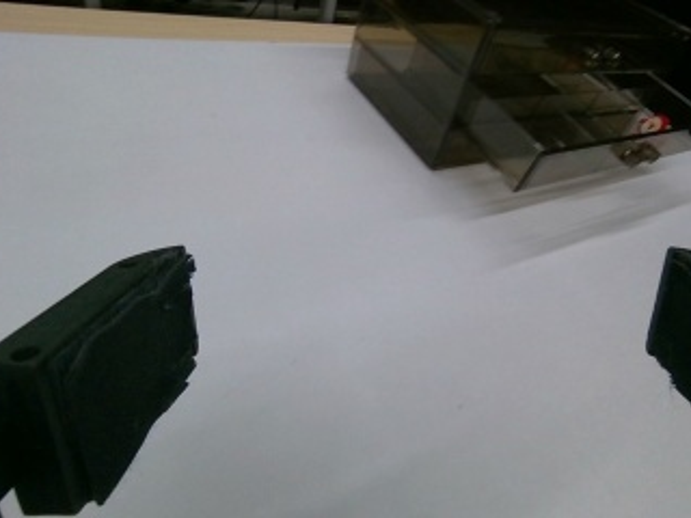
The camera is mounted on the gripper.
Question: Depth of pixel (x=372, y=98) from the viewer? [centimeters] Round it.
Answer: 37 cm

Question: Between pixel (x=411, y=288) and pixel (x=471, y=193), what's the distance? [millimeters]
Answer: 108 mm

